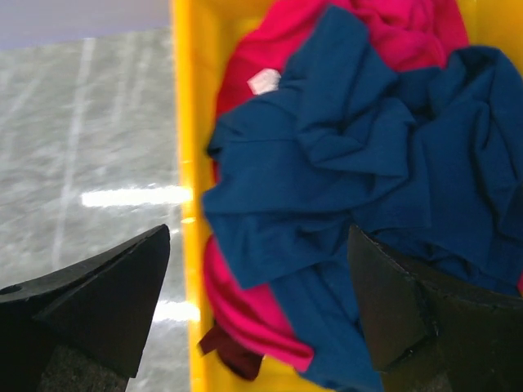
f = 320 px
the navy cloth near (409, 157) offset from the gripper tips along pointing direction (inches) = 2.3
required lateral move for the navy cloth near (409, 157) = right
